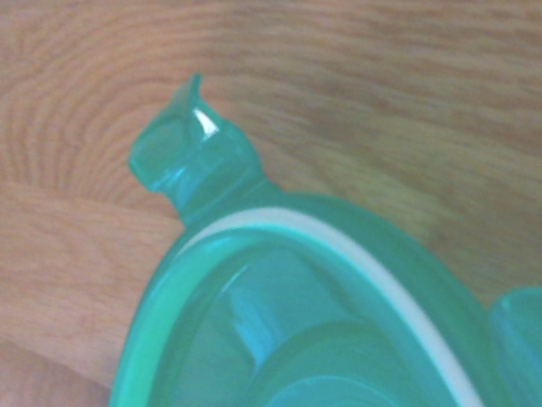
Now determine: the spot at pixel column 474, row 76 or the spot at pixel column 342, row 75, which is farther from the camera?
the spot at pixel column 342, row 75
Given the spot at pixel column 267, row 41 and the spot at pixel column 25, row 365, return the one farther from the camera.
the spot at pixel column 25, row 365
Depth to the spot at pixel column 23, row 122, please. Use m.
0.288 m
Find the distance between the spot at pixel column 474, row 76 and the spot at pixel column 44, row 211. Use m.
0.160 m
In this picture, how far from the camera is the spot at pixel column 44, row 211? Use m.
0.281 m
Camera-to-spot at pixel column 11, row 290 range? Use m.
0.300 m
